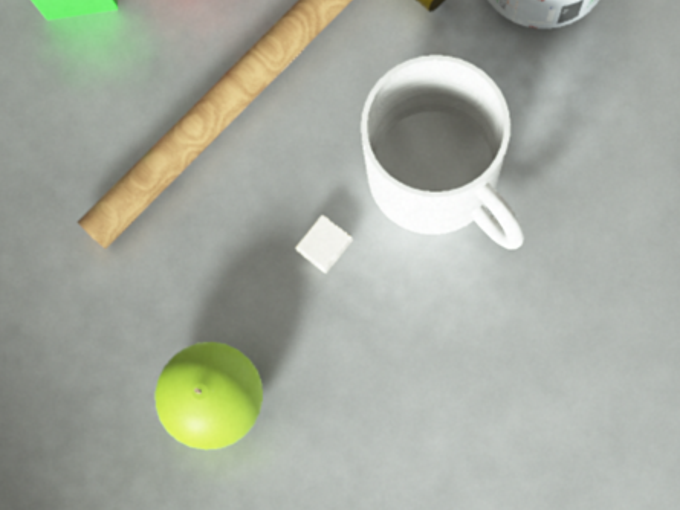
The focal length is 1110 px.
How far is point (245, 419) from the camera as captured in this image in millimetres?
653

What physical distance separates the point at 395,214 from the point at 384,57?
0.377 feet

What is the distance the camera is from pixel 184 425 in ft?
2.120

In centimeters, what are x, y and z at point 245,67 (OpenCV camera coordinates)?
(-6.1, -12.1, 71.6)

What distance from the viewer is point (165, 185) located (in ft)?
2.349

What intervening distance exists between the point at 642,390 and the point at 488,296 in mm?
111

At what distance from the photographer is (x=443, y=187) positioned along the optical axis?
28.12 inches

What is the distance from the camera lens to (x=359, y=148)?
72.7 cm

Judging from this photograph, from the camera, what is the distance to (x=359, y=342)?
70.2 centimetres

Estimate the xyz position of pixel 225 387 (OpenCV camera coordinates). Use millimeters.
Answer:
(-66, 77, 645)

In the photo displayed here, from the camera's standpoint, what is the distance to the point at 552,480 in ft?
2.223

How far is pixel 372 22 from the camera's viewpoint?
744 millimetres

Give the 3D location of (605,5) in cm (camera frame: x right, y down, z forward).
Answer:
(17.7, -16.6, 73.5)

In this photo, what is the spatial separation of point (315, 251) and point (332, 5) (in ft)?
0.534

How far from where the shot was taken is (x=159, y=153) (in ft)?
2.326
